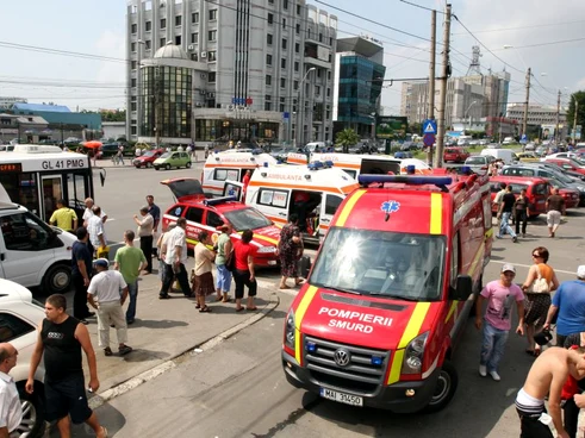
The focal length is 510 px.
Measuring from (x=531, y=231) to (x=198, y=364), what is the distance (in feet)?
50.4

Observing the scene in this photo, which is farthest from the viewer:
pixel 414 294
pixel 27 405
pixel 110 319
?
pixel 110 319

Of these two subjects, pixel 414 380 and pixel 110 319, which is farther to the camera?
pixel 110 319

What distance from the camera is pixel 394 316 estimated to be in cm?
577

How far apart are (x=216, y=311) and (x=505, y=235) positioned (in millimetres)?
12022

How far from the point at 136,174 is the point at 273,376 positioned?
103 feet

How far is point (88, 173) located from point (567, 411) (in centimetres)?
1336

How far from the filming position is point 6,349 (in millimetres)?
4229

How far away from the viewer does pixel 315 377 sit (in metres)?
5.68

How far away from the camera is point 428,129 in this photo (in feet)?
66.2

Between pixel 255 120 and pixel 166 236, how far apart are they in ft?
232

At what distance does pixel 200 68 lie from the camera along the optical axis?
7796 cm

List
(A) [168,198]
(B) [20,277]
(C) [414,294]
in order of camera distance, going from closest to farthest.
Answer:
(C) [414,294], (B) [20,277], (A) [168,198]

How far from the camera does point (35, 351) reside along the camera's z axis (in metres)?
4.98

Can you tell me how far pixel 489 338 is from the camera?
23.0ft

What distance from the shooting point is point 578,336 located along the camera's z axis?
6.39m

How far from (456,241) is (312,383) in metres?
2.81

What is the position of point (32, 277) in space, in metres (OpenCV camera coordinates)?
(-5.14, 1.17, 9.97)

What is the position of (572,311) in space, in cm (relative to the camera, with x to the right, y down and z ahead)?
(349, 115, 648)

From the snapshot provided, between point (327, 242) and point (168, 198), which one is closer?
point (327, 242)

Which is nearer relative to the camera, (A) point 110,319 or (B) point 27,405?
(B) point 27,405

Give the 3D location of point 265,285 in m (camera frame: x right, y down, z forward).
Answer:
(-0.63, 1.52, 11.74)

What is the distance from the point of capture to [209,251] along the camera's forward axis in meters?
9.45
